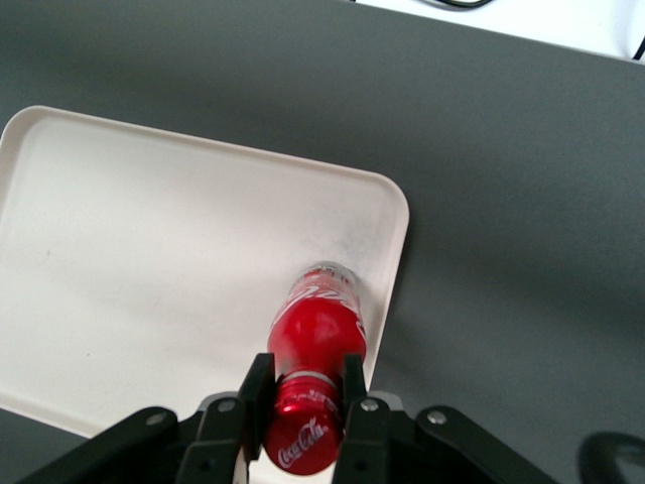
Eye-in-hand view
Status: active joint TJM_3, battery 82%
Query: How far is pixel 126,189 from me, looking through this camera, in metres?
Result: 0.347 metres
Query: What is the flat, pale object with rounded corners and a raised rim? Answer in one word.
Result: Tray
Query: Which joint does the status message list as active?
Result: The active joint is TJM_3.
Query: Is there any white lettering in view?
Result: Yes, there is.
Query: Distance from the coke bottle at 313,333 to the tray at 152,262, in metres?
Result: 0.229 metres
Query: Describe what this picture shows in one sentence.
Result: A black gripper is around a red Coca-Cola bottle over a cream-coloured tray on a dark grey surface.
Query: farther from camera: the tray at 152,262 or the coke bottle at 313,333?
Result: the tray
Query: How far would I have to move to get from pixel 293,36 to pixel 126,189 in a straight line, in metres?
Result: 0.202 metres
